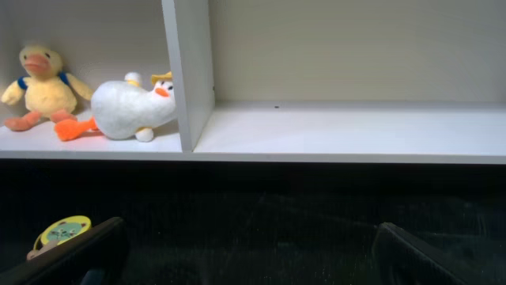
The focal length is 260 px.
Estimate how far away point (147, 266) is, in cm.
27.3
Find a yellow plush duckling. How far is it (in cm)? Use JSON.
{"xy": [34, 85], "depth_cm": 38.5}
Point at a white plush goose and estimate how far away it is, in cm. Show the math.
Location: (126, 111)
Edge pixels: (115, 82), (116, 139)
Size in the image = √((116 - 115)² + (139 - 82)²) = 57 px
True size ≈ 7.5 cm
Distance from the camera = focal length · true size / size in the image = 260 · 7.5 / 57 = 34.2 cm
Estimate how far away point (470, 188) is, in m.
0.37
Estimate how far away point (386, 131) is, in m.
0.36
